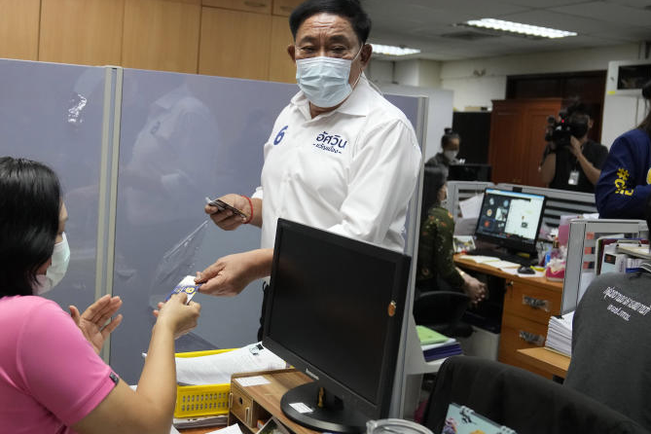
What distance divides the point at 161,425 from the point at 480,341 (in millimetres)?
3172

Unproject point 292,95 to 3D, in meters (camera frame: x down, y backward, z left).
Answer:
(-0.46, -2.71, 0.13)

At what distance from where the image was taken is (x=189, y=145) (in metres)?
2.58

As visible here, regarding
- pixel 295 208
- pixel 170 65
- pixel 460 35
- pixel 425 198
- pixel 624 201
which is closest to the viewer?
pixel 295 208

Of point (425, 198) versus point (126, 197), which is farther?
point (425, 198)

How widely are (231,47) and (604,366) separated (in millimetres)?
4038

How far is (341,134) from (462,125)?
9215 millimetres

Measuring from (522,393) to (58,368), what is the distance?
73 centimetres

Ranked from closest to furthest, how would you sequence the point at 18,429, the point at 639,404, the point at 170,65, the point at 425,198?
1. the point at 18,429
2. the point at 639,404
3. the point at 425,198
4. the point at 170,65

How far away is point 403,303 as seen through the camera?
1164 mm

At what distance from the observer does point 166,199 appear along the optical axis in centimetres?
255

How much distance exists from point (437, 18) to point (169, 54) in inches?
143

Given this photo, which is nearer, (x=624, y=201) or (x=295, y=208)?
(x=295, y=208)

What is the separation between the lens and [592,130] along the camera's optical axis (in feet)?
29.8

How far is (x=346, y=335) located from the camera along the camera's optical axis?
4.30 ft

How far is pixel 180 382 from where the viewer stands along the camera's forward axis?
1607mm

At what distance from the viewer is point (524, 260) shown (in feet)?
14.4

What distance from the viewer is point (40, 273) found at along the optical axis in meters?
1.22

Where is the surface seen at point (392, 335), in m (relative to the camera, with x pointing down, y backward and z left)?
(0.20, -1.17, -0.11)

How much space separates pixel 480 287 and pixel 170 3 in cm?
280

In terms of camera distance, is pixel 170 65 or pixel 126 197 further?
pixel 170 65

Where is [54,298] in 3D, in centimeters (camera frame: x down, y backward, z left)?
(28, -243, 94)

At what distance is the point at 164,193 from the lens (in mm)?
2546
